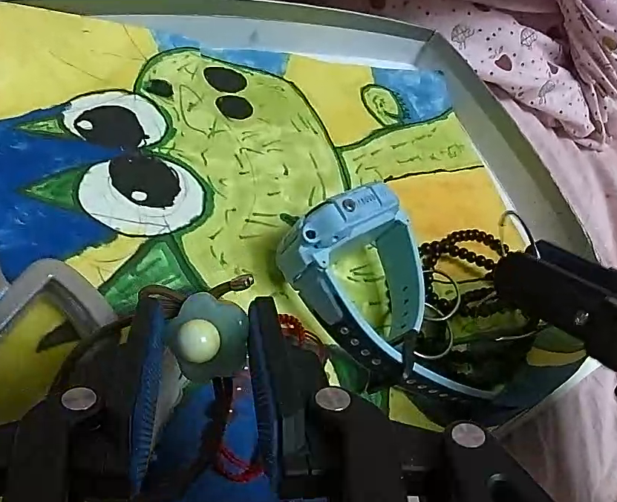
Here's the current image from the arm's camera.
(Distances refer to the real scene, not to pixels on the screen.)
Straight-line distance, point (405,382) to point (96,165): 15.9 cm.
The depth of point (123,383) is 8.3 cm.
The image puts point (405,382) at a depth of 17.3 cm.
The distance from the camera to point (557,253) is 18.8 cm.
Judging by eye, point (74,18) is 19.3 cm from the camera.
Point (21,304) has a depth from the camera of 11.2 cm.
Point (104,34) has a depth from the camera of 20.6 cm.
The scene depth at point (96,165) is 18.2 cm.
